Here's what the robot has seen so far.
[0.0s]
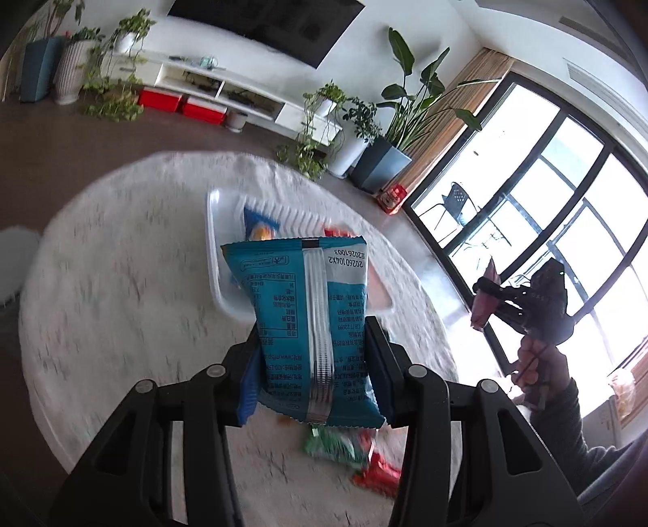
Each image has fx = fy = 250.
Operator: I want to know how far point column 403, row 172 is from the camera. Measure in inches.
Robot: 97.9 in
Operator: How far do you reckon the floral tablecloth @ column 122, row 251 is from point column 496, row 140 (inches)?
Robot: 132.3 in
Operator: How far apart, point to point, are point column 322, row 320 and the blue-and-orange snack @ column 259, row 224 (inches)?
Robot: 9.5 in
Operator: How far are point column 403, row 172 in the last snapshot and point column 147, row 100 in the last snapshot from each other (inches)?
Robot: 100.4 in
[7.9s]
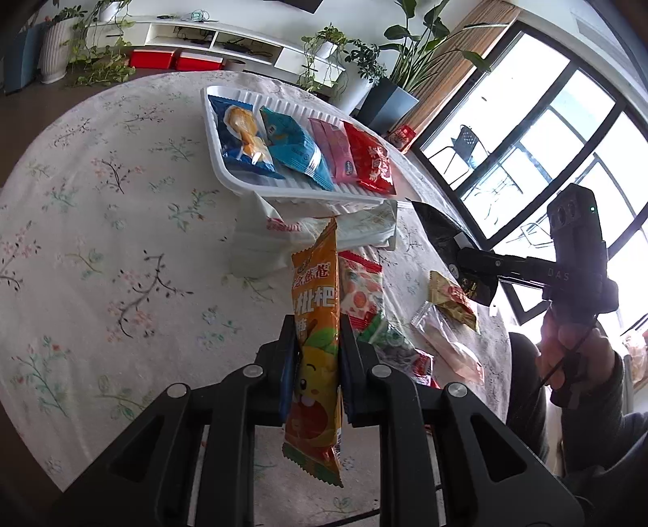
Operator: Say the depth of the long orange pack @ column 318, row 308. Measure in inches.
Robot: 4.0 in
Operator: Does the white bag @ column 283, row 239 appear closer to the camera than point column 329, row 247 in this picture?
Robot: no
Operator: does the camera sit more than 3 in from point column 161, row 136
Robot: yes
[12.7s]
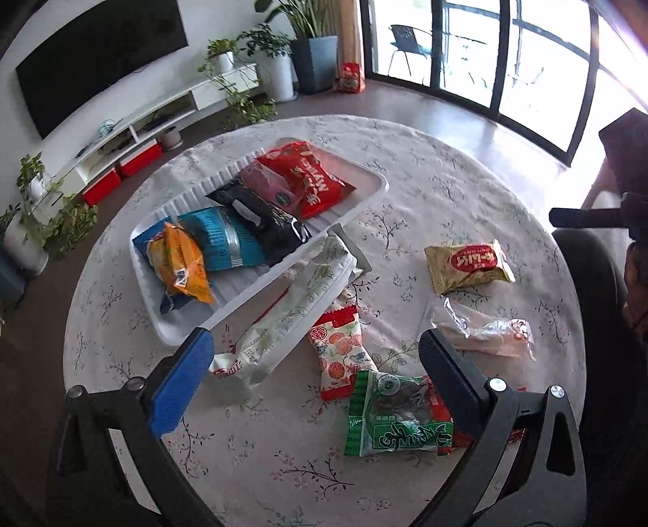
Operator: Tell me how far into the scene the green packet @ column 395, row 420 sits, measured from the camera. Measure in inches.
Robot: 5.6 in
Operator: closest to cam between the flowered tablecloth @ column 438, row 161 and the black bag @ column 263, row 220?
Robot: the black bag
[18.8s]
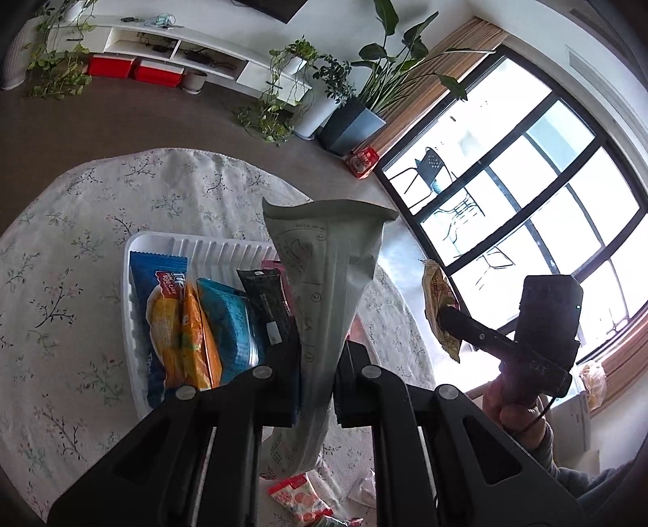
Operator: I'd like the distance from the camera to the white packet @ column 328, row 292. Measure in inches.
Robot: 3.5 in
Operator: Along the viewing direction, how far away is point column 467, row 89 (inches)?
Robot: 71.0 in
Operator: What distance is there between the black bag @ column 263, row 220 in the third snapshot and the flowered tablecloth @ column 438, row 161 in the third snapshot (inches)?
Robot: 10.8 in
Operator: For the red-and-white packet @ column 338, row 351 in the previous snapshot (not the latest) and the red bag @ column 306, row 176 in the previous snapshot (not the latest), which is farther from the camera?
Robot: the red bag
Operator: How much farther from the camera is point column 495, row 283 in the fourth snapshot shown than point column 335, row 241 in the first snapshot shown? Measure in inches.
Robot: 75.2 in
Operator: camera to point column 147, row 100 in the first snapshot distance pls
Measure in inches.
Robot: 50.6 in
